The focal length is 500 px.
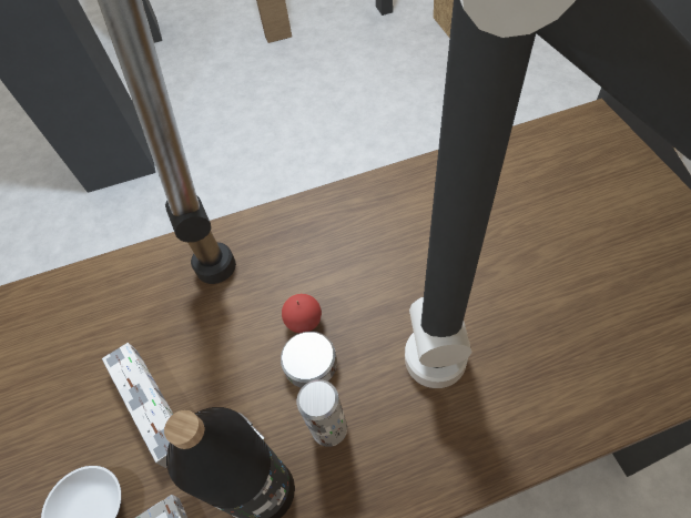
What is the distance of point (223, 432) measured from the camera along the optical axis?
1.562ft

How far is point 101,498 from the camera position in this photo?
2.318 feet

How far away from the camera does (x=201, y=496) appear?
0.480 m

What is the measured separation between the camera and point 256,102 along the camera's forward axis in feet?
8.557

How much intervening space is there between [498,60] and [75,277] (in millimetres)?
863

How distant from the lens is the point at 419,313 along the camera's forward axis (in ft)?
2.254

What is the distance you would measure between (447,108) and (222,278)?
61.0 cm

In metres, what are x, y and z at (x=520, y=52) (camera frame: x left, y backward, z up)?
(-0.113, -0.326, 0.132)

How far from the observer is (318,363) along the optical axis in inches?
29.88

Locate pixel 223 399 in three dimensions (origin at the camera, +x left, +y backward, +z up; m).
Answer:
(0.187, -0.777, -0.218)

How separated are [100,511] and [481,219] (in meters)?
0.648

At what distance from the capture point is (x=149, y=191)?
7.605ft

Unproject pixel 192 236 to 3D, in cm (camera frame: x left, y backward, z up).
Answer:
(23.6, -79.8, 3.3)

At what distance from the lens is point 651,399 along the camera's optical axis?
71.2cm

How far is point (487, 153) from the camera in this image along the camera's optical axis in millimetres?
391
